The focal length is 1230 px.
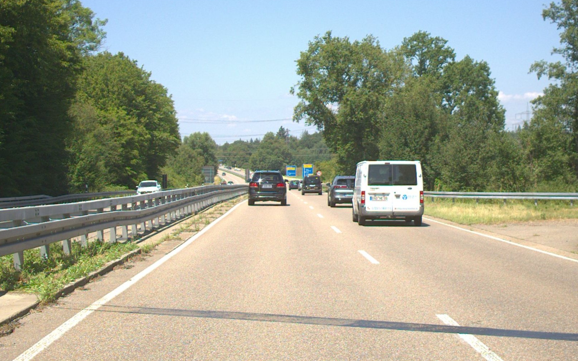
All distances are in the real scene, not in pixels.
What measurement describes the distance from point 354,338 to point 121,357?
90.1 inches

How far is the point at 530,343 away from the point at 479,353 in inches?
37.2

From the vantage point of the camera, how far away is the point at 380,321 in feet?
40.7

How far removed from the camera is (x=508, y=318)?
12.8m

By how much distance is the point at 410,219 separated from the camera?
1431 inches

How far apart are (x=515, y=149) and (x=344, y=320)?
62.5 m

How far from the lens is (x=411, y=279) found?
17.8 m

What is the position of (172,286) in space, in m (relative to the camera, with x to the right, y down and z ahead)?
(-1.57, 1.41, 16.52)

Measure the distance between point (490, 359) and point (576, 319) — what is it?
10.2 ft

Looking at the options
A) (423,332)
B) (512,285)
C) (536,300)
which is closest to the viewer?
(423,332)

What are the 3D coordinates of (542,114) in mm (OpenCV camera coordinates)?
(15264, -3961, 73908)

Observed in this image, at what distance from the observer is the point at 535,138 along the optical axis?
7549cm

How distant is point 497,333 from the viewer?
11.6 meters

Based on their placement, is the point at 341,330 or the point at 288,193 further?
the point at 288,193

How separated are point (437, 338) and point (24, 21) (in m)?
58.8

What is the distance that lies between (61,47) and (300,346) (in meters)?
68.9

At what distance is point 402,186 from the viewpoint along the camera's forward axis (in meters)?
35.7

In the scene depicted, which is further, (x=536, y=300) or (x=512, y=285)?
(x=512, y=285)

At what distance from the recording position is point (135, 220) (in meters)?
26.1

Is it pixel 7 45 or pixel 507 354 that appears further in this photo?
pixel 7 45

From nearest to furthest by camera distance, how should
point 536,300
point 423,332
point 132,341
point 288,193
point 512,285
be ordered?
1. point 132,341
2. point 423,332
3. point 536,300
4. point 512,285
5. point 288,193

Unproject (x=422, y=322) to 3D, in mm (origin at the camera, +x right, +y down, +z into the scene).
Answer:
(1344, 1420, 12381)

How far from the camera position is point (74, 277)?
16707mm
